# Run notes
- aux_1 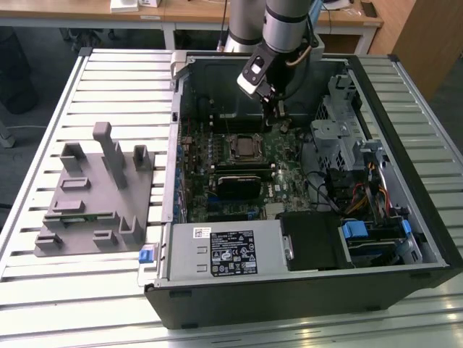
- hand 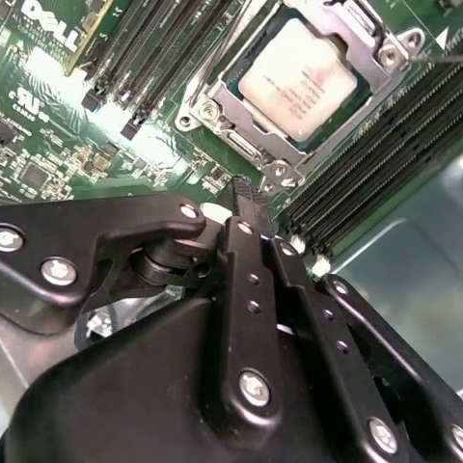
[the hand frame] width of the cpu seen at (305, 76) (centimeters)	4.3
